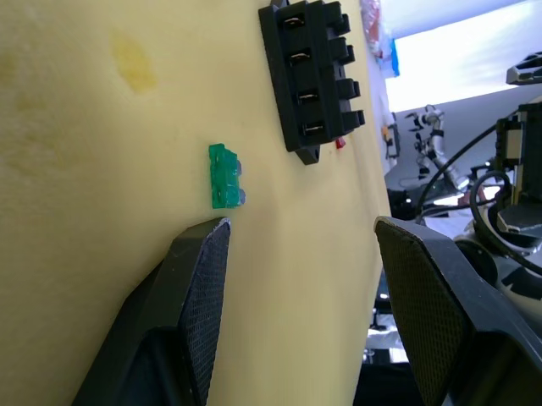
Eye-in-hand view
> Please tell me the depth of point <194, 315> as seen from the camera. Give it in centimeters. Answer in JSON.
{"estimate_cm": 6.1}
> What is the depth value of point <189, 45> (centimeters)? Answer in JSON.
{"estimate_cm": 9.9}
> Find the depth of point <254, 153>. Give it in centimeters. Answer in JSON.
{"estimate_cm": 13.0}
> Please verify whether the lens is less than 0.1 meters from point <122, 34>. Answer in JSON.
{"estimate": true}
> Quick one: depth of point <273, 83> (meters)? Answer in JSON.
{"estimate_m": 0.151}
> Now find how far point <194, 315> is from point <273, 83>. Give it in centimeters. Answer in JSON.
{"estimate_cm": 11.7}
